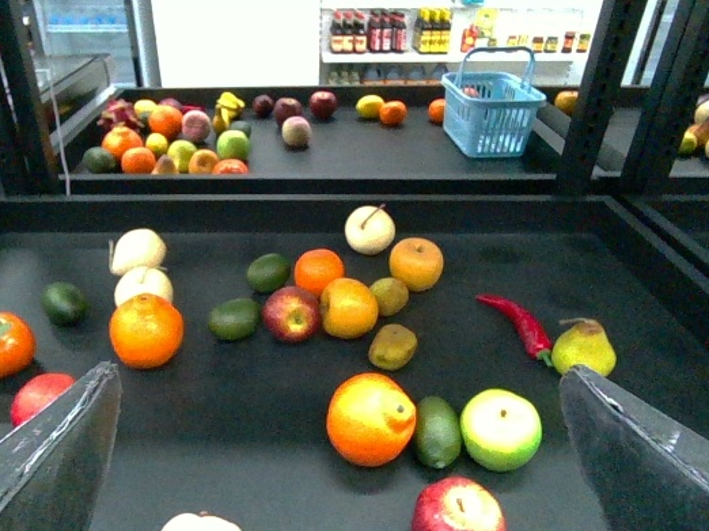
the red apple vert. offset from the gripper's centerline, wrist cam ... Down 36.1 centimeters
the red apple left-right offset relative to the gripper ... Right 13.3 centimeters
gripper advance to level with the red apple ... 21.4 centimeters
